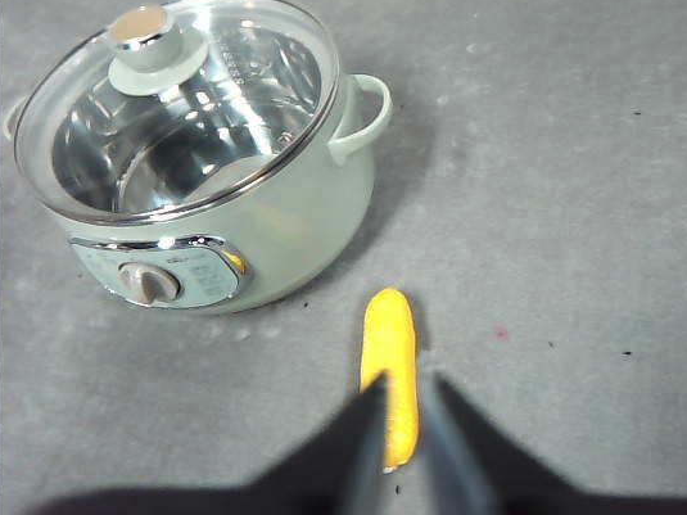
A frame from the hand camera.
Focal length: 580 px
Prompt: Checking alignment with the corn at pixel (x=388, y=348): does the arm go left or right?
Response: With respect to the fingers, the corn at pixel (x=388, y=348) is located on the left.

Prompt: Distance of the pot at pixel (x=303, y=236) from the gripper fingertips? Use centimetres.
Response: Straight-line range from the fingertips to the pot at pixel (x=303, y=236): 29.3 centimetres.

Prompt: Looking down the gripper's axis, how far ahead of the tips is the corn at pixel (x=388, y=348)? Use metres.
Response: The fingertips would draw level with the corn at pixel (x=388, y=348) after a forward move of 0.234 metres.

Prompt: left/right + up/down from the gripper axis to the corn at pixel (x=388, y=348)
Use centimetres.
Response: Aligning the claw with the corn at pixel (x=388, y=348) in the end effector's frame takes 1.7 centimetres to the left and 12.3 centimetres down.

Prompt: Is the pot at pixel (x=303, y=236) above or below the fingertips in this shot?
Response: The pot at pixel (x=303, y=236) appears above the fingertips in the shot.

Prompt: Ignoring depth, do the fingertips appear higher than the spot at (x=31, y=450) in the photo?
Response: Yes.

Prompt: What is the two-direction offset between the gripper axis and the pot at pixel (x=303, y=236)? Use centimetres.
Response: The in-plane displacement from the gripper axis to the pot at pixel (x=303, y=236) amounts to 7.8 centimetres to the left and 5.6 centimetres down.

